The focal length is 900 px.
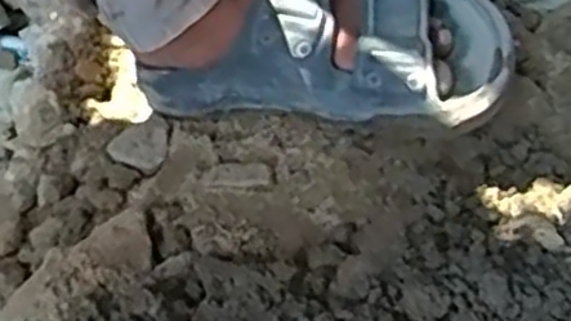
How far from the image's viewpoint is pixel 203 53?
0.588 meters

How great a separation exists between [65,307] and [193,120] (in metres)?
0.164

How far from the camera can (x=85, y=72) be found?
68.6 cm

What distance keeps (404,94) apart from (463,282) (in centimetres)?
12.2

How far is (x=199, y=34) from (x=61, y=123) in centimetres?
14.3

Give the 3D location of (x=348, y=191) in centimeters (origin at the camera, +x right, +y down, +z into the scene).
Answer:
(4.1, 2.0, 58.0)

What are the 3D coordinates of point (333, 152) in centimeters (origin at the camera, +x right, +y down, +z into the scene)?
(3.2, -0.5, 59.5)

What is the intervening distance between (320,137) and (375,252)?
0.094m

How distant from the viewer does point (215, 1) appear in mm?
567

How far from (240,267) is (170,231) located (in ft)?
0.218

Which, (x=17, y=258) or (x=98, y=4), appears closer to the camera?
(x=98, y=4)

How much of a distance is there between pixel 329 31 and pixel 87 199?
202 mm

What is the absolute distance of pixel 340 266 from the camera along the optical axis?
54.5 cm

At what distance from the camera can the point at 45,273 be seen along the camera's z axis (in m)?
0.558

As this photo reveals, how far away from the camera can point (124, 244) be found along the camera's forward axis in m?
0.570

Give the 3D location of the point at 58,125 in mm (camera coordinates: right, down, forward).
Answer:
(-162, -25, 664)

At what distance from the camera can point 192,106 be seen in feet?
2.067

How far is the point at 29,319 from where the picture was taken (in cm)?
53.6

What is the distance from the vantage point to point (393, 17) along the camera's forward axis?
560mm
